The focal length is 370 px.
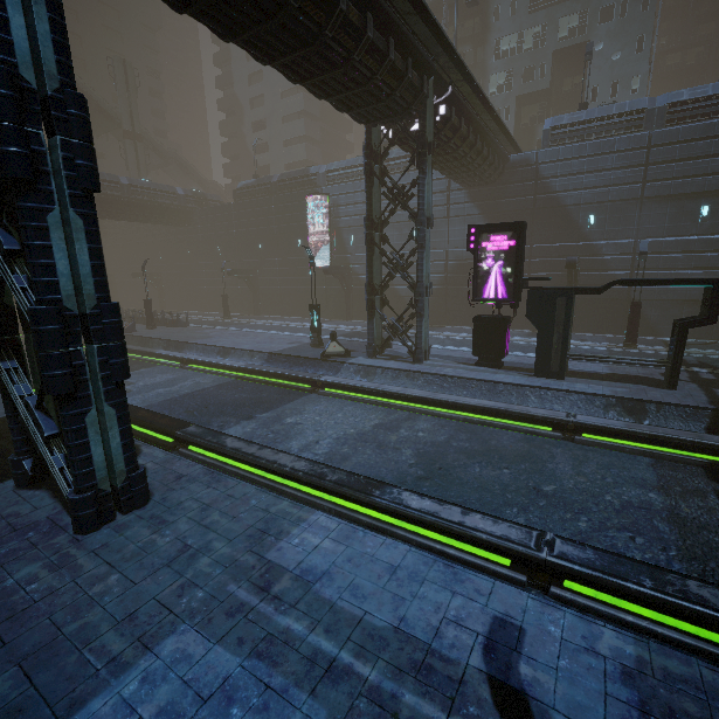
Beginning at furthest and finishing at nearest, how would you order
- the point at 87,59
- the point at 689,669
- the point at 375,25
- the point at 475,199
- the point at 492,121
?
1. the point at 87,59
2. the point at 475,199
3. the point at 492,121
4. the point at 375,25
5. the point at 689,669

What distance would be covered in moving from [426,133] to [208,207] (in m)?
34.4

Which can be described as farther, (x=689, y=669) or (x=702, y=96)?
(x=702, y=96)

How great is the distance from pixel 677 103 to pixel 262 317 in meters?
34.8

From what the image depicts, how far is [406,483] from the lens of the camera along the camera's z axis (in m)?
9.46

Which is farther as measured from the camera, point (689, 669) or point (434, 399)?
point (434, 399)

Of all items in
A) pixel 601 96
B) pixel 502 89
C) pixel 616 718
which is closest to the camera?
pixel 616 718

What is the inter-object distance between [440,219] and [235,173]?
4278 centimetres

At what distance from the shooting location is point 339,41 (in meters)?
10.5

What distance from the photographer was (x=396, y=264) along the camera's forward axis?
1705cm

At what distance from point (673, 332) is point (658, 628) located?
11.3 meters

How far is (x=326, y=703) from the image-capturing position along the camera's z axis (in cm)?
365

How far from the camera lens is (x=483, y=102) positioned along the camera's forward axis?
18.0 metres

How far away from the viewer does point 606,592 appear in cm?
577

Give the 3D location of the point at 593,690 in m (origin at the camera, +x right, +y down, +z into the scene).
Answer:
(2.33, 3.29, 3.69)

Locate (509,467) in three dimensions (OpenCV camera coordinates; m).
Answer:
(4.08, 2.93, 10.14)

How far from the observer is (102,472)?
246 inches

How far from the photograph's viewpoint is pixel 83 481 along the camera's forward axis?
19.9 ft

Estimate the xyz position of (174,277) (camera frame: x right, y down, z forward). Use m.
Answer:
(-23.71, -10.52, 48.35)

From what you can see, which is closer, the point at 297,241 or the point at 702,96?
the point at 702,96

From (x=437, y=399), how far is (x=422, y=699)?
34.3ft

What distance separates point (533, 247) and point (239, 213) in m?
29.7

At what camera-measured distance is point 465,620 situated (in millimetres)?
4477
